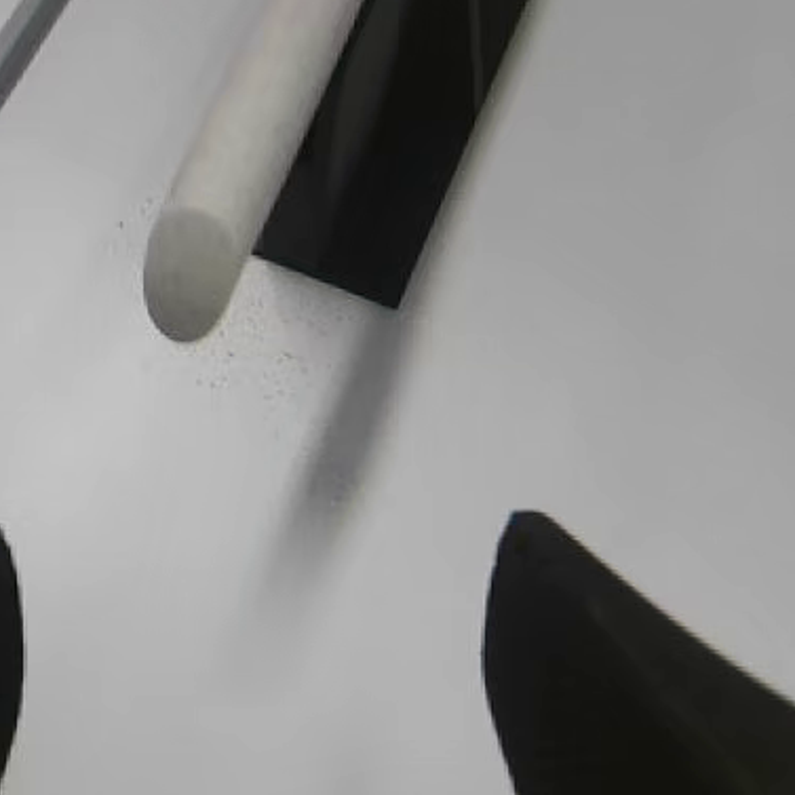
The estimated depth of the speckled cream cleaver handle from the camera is 19.3 cm.
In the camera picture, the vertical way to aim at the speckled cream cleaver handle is up.
